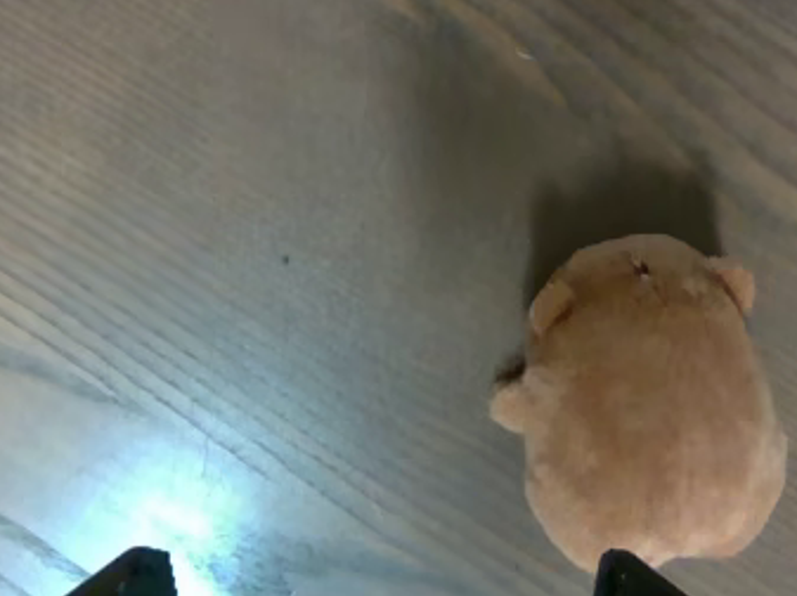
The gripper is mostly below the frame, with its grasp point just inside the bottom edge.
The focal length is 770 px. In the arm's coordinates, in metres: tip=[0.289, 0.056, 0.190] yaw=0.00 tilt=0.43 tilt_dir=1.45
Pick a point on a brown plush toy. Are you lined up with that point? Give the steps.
Brown plush toy: pixel (634, 403)
Where the gripper would land: (338, 391)
Offset right in the image ≈ 0.083 m
Offset up in the image ≈ 0.007 m
Image right, in the arm's axes = (cos(yaw), sin(yaw)) = (cos(0.00), sin(0.00)) = (1.000, 0.000)
Image up, in the arm's axes = (-sin(yaw), cos(yaw)) = (0.000, 1.000)
Move = offset right × image right + offset up × image up = 0.083 × (1.000, 0.000) + 0.007 × (0.000, 1.000) = (0.083, 0.007) m
Target = tip + move = (0.289, 0.056) + (0.083, 0.007) = (0.372, 0.063) m
Length of the move = √(0.083² + 0.007²) = 0.083 m
Lined up (within 0.02 m)? 0.083 ≥ 0.02, so no
